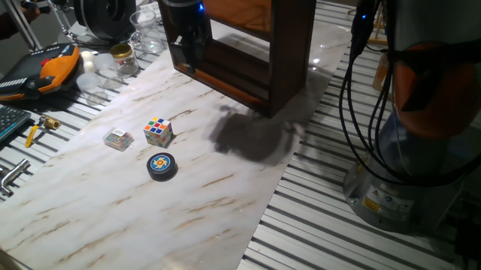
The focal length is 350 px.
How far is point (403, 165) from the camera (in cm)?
66.0
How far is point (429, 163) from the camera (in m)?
0.65
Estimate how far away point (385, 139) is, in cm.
68.8
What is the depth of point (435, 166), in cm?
65.1
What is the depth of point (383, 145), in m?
0.69
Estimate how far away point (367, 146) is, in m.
0.73
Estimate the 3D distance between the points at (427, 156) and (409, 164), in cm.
3.4
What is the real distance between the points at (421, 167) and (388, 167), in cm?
5.7
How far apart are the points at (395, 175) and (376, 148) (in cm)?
6.4
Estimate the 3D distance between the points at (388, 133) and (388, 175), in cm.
8.3
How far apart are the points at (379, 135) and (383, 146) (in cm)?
2.7
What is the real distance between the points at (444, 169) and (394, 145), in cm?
9.9
